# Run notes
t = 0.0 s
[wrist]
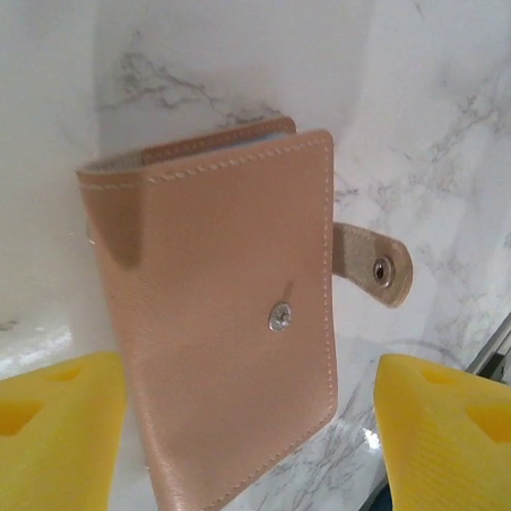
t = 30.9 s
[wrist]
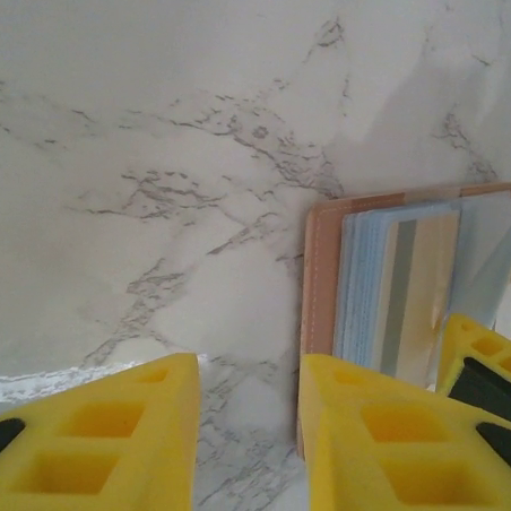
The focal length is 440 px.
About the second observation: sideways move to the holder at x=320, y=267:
Right: 25 mm.
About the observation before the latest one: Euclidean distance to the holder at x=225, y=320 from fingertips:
25 mm.
